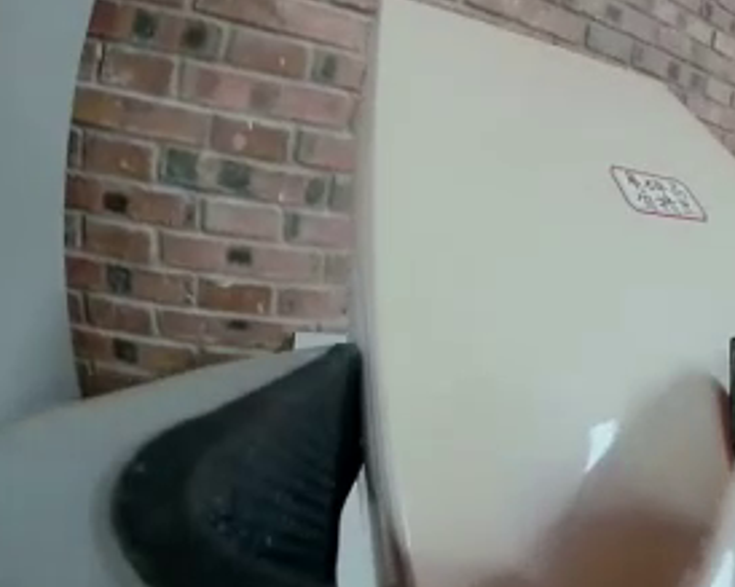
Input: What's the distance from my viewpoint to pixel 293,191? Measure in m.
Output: 0.602
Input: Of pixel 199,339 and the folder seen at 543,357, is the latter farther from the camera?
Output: No.
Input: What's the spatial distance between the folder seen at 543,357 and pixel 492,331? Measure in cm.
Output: 1.3
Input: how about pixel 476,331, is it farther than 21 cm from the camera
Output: No.
